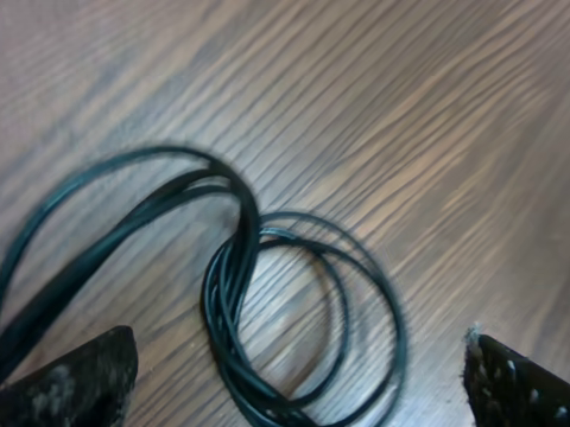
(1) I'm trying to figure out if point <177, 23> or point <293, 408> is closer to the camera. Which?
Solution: point <293, 408>
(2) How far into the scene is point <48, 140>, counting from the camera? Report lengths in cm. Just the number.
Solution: 19.9
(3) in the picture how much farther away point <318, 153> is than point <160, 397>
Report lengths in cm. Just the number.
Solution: 3.8
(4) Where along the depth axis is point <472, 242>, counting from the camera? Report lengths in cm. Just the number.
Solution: 24.2
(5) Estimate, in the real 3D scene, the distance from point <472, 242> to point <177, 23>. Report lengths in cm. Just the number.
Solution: 22.3
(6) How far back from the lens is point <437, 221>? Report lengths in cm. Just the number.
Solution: 23.9
